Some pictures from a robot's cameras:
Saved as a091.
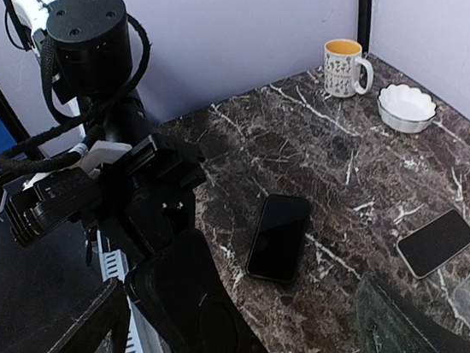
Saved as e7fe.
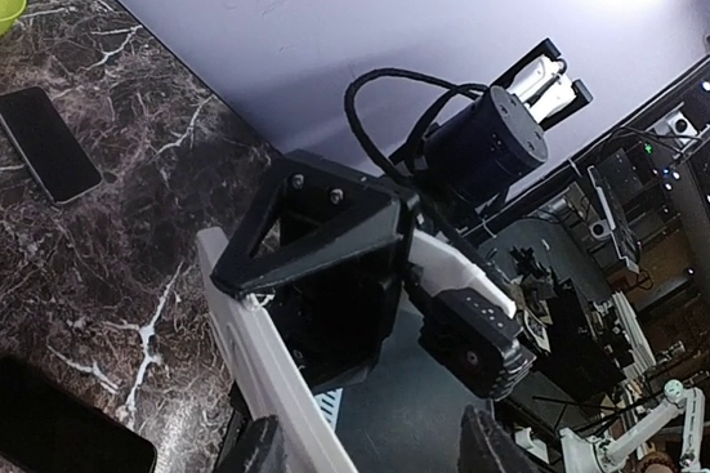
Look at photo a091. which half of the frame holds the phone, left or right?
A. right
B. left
A. right
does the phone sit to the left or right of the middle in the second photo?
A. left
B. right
A. left
